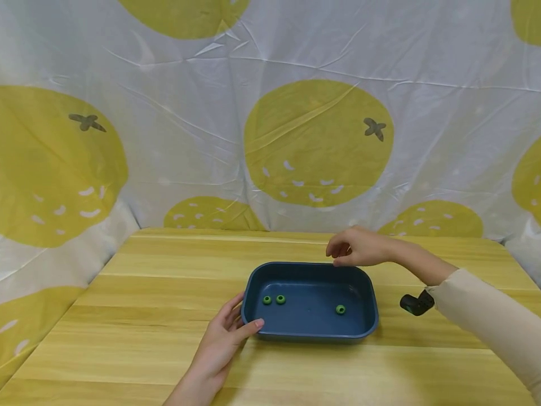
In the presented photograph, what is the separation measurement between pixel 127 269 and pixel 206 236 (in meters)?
0.194

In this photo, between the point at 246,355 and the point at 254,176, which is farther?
the point at 254,176

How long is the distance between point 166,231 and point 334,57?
2.052 feet

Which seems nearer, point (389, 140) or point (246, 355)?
point (246, 355)

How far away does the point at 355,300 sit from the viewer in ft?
1.760

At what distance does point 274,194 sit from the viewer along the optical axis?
2.137 ft

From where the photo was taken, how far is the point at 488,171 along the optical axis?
1.813ft

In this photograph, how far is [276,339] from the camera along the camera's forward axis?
502mm

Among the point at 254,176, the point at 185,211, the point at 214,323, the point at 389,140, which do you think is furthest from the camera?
the point at 185,211

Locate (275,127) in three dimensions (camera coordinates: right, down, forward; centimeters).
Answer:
(1.2, -16.7, 53.5)

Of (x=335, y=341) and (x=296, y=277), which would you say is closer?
(x=335, y=341)

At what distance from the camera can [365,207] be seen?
25.92 inches

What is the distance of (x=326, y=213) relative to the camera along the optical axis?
0.681 m

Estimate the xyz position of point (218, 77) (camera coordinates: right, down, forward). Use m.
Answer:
(-0.094, -0.253, 0.498)

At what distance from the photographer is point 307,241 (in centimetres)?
70.9

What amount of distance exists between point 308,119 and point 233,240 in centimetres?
39.8

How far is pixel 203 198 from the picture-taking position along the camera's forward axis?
0.693m

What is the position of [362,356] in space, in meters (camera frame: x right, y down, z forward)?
(0.163, 0.301, 0.455)

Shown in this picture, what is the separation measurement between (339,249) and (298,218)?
7.92 inches

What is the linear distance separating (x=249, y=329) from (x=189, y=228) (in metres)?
0.415

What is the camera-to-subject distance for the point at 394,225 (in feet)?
2.213

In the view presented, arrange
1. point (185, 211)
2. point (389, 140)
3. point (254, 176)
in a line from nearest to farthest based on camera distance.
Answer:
point (389, 140) → point (254, 176) → point (185, 211)

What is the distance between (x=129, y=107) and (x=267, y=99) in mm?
270
